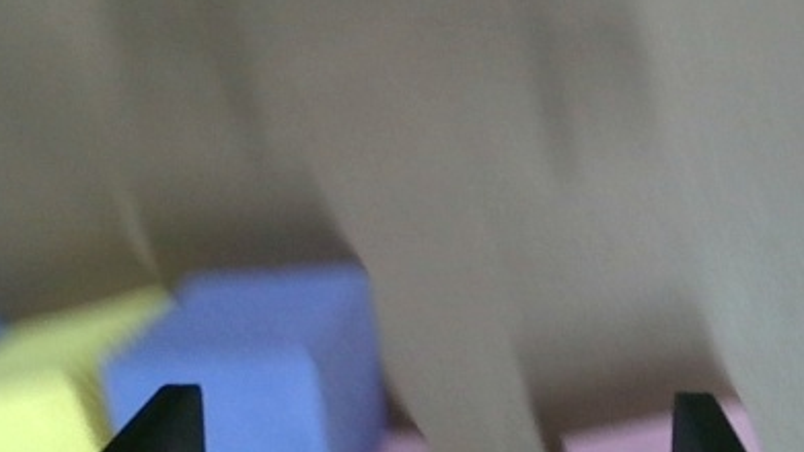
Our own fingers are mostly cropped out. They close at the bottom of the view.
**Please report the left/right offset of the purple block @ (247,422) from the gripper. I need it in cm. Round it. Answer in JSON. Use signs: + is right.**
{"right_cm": -5}

